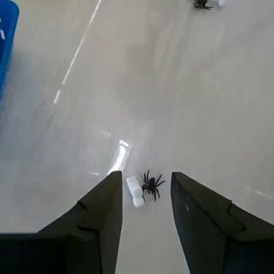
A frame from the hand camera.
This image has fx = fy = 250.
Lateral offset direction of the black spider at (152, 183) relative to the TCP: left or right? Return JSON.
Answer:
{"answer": "right"}
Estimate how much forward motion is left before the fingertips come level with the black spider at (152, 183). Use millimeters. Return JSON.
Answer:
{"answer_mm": 155}
